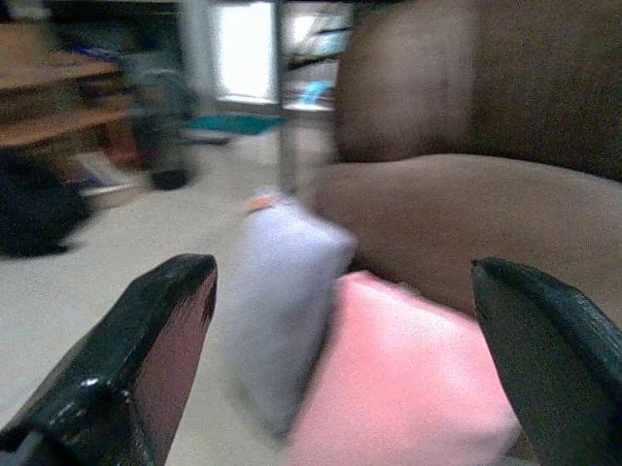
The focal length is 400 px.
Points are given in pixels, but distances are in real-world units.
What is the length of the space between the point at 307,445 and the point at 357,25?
2.659ft

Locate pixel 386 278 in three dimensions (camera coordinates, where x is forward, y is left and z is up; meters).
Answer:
(0.547, -0.097, -0.060)

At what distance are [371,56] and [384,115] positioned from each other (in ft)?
0.379

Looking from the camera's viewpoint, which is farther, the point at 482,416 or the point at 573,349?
the point at 482,416

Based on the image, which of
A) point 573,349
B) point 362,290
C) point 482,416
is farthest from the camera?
point 362,290

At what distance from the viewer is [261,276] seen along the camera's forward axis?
1.927ft

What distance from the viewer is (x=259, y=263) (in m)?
0.595

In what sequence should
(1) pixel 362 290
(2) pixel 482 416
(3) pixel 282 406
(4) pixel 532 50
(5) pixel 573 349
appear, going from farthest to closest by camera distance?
(4) pixel 532 50
(3) pixel 282 406
(1) pixel 362 290
(2) pixel 482 416
(5) pixel 573 349

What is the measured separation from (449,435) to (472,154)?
641mm

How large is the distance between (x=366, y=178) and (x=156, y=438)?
69.2cm

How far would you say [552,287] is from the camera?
0.075 metres

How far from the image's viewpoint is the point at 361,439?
1.527 feet

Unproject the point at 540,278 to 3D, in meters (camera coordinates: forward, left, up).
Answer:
(0.079, -0.045, -0.009)

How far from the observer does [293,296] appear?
0.566 meters

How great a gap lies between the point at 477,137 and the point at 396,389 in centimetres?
62.4

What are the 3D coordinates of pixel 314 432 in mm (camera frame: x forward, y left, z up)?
(518, 2, -260)

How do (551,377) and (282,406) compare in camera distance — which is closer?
(551,377)

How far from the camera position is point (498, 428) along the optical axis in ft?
1.303

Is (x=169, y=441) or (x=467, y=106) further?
(x=467, y=106)

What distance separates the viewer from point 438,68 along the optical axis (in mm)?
820

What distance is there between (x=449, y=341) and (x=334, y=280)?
0.581 feet

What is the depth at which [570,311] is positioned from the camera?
2.71 inches

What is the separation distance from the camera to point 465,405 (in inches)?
16.09
